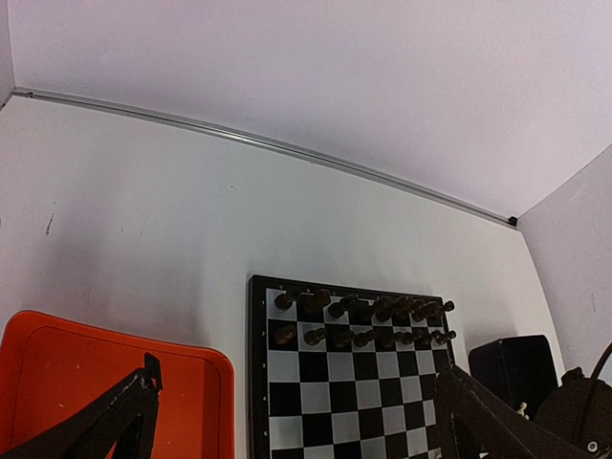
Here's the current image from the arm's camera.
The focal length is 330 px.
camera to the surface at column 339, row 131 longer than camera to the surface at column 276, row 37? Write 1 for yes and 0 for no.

1

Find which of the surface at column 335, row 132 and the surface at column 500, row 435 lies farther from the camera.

the surface at column 335, row 132

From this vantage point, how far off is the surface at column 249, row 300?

329 mm

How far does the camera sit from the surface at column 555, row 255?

641 mm

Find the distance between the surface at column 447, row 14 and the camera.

332 mm

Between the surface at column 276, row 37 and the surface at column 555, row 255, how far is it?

797 mm

